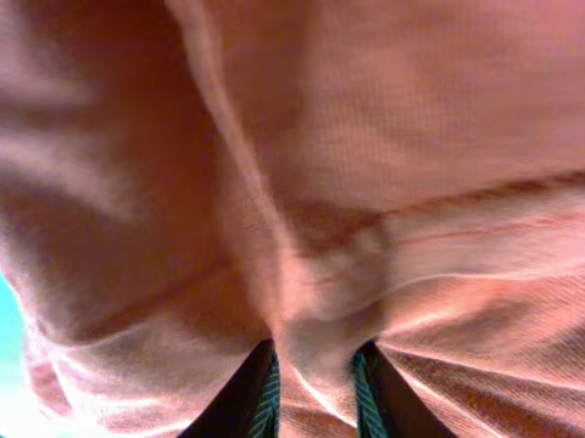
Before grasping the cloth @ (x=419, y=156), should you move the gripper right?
Yes.
